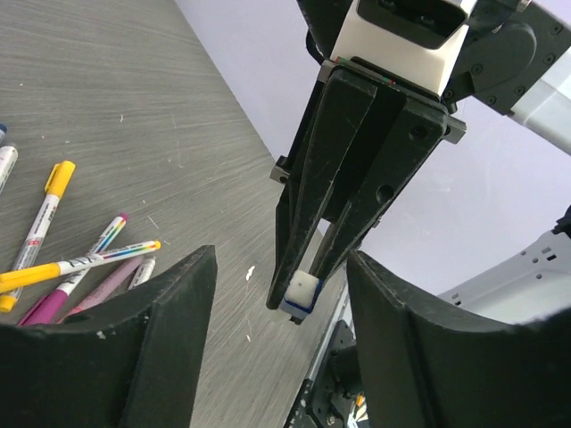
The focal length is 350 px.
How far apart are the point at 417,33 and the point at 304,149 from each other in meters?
0.08

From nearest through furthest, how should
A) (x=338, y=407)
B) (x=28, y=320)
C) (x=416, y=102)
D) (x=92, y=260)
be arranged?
(x=416, y=102) → (x=28, y=320) → (x=92, y=260) → (x=338, y=407)

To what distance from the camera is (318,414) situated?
424 mm

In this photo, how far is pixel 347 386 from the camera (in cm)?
47.6

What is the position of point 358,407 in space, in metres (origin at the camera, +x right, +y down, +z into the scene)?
(0.104, 0.276, 0.498)

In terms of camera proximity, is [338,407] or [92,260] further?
[338,407]

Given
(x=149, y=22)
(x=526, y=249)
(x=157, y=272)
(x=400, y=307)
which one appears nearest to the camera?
(x=400, y=307)

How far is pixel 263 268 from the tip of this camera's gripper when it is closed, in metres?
0.35

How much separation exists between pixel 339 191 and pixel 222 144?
417 millimetres

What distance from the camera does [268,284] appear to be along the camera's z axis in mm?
487

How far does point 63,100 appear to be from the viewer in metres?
0.35

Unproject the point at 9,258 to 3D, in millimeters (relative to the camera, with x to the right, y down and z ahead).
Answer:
(-199, 31, 248)

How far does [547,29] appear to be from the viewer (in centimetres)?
20.2

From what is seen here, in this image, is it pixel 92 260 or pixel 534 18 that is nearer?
pixel 534 18

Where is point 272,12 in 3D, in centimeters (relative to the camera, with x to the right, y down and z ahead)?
(-2.6, -39.9, 68.3)

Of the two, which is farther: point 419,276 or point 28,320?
point 419,276

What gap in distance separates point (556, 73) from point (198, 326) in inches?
10.16

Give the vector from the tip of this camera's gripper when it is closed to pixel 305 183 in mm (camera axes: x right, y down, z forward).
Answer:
(12, -33, 25)

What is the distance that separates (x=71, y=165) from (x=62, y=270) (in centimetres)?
10.8

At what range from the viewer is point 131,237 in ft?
1.12

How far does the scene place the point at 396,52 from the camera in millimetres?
165

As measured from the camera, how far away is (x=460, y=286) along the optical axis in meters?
0.42

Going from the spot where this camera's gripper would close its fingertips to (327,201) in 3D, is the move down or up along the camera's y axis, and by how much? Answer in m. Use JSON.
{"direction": "up", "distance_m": 0.024}

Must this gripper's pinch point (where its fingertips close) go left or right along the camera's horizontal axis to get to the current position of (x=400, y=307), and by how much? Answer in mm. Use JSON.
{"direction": "right", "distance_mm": 30}

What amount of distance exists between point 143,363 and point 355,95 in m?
0.14

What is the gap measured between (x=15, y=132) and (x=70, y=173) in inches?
2.12

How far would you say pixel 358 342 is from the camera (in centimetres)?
12.4
